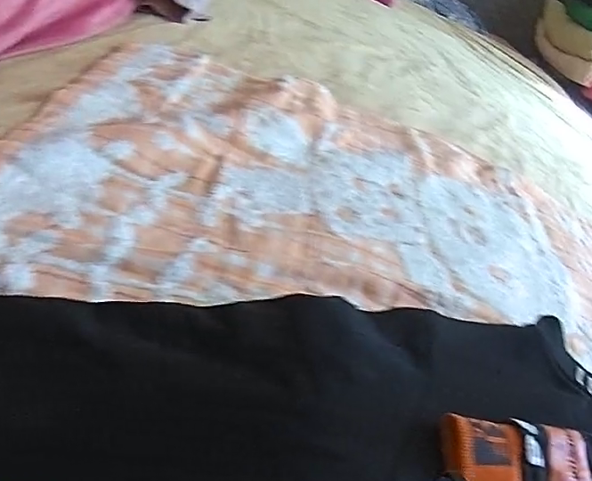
Input: what is distance of point (315, 342) to the camera
(in millimetres) Roughly is fine.
Output: 278 millimetres
Input: What's the depth to point (330, 154) (millimetres)? Roughly is fine.
Output: 502 millimetres
Input: Give the depth of point (462, 19) relative to the camera. (in millimetres) Roughly is fine.
Output: 1721 millimetres
Input: By what amount is point (419, 58) deeper than point (286, 277) (millimetres)? Roughly is fine.
Output: 667 millimetres
